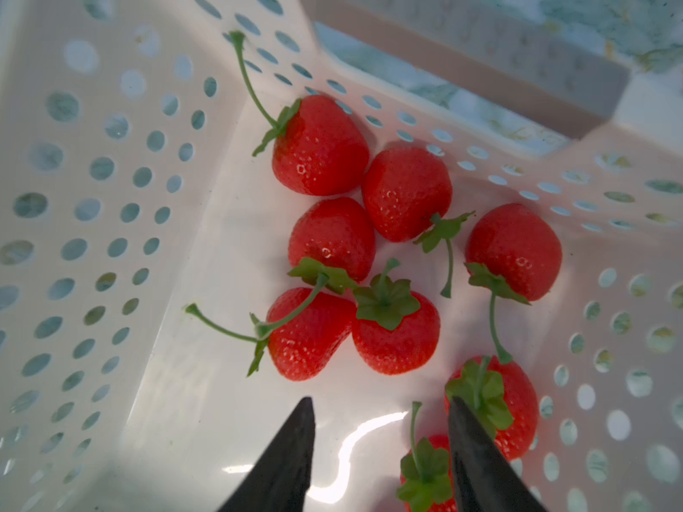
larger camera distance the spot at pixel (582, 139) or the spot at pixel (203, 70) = The spot at pixel (203, 70)
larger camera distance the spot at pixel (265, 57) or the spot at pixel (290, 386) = The spot at pixel (290, 386)
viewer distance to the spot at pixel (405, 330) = 115 mm
